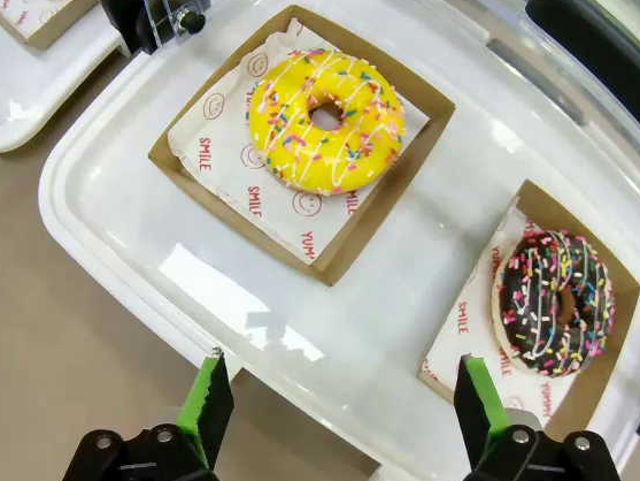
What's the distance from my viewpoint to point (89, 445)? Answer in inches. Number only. 3.3
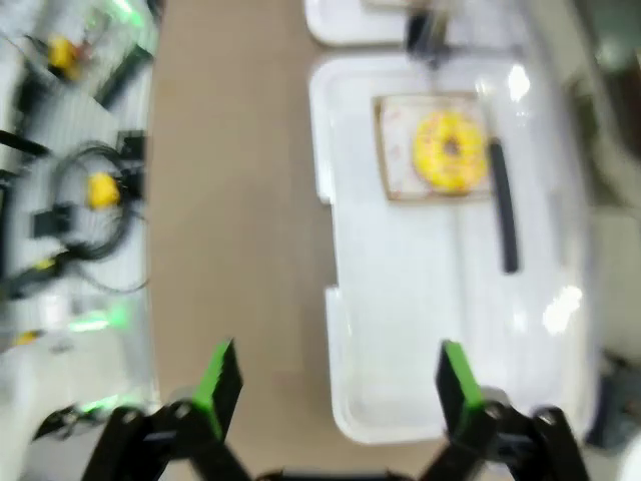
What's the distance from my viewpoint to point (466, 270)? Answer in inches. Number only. 16.2
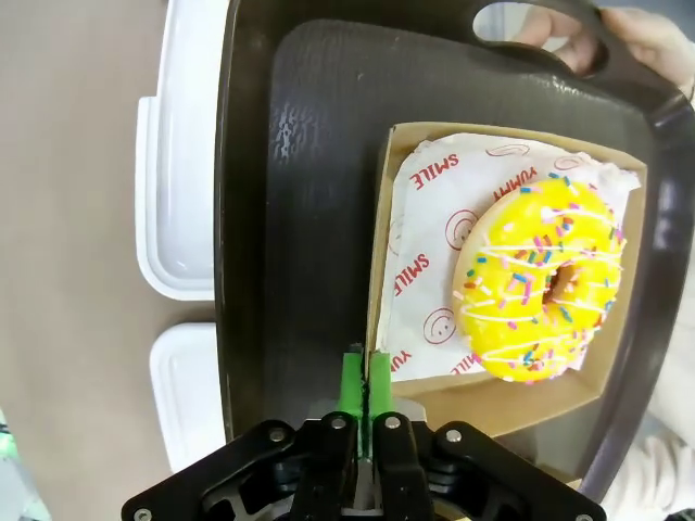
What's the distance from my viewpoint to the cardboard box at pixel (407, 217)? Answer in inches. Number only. 6.2
